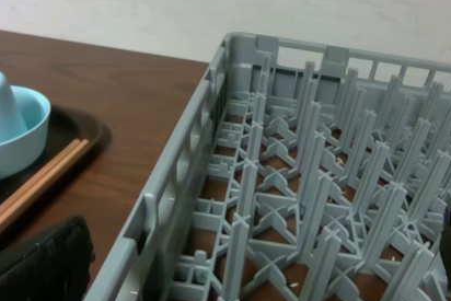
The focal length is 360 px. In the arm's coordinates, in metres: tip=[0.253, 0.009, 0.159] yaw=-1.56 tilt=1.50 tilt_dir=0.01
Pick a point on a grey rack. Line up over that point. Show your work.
Grey rack: pixel (401, 163)
Spot straight below the gripper: below the picture
Gap right in the picture ≈ 0.161 m
Gap up in the picture ≈ 0.235 m
Picture right, in the arm's axes = (cos(yaw), sin(yaw)) = (cos(-1.56), sin(-1.56)) = (0.011, -1.000)
Picture up, in the arm's axes = (-sin(yaw), cos(yaw)) = (1.000, 0.011)
Move = gap right × picture right + gap up × picture up = 0.161 × (0.011, -1.000) + 0.235 × (1.000, 0.011) = (0.237, -0.158) m
Goal = tip + move = (0.253, 0.009) + (0.237, -0.158) = (0.490, -0.149) m
Length of the move = √(0.237² + (-0.158)²) = 0.285 m
Lined up already (within 0.02 m)? 0.285 ≥ 0.02, so no
